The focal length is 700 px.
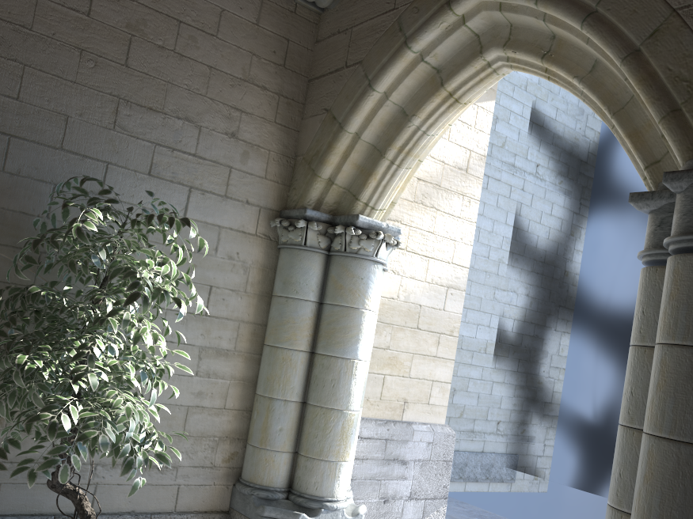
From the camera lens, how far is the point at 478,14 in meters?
2.71

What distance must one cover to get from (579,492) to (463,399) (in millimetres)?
2705

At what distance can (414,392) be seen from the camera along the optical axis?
3.89m

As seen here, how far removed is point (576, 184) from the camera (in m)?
4.37

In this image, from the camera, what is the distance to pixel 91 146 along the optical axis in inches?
111

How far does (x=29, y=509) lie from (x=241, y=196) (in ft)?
5.15

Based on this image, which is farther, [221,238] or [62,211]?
[221,238]

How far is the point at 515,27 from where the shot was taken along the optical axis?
2648 millimetres

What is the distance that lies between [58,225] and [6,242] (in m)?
0.20

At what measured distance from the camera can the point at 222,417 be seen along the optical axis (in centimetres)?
316

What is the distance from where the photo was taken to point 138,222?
2499 millimetres

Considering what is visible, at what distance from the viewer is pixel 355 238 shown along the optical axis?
3.16 m

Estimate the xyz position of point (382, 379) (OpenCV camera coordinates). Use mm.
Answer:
(196, 646, 3745)

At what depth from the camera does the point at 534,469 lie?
414 cm

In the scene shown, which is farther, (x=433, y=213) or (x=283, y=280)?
(x=433, y=213)

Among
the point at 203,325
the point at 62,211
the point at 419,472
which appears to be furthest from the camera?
the point at 419,472

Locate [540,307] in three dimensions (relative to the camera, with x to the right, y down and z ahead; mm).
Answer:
(1208, 300, 4373)

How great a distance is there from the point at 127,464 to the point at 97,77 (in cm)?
154

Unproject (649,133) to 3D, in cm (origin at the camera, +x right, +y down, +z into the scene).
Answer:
(90, -37, 213)

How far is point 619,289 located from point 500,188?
337cm

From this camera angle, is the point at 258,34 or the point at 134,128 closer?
the point at 134,128

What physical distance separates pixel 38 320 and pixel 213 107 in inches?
50.3

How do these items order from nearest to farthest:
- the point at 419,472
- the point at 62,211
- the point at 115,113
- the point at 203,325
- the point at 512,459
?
the point at 62,211 → the point at 115,113 → the point at 203,325 → the point at 419,472 → the point at 512,459
